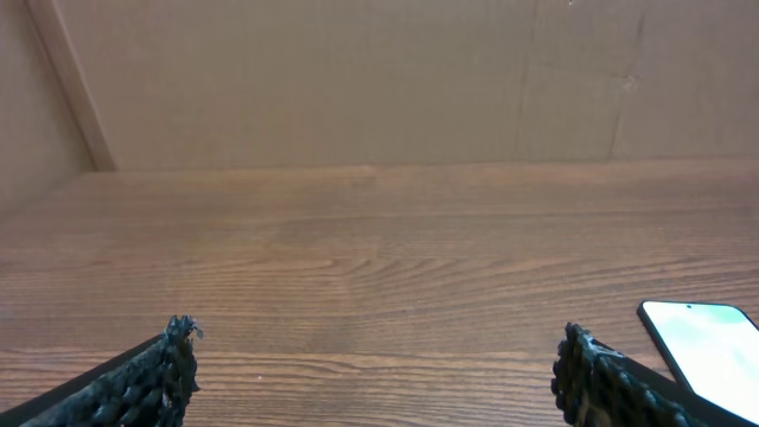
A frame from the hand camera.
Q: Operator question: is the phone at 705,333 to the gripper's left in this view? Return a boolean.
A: False
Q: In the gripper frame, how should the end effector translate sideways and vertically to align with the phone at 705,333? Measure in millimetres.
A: 251 millimetres to the right / 140 millimetres down.
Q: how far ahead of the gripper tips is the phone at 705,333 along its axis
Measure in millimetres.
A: 153 millimetres.
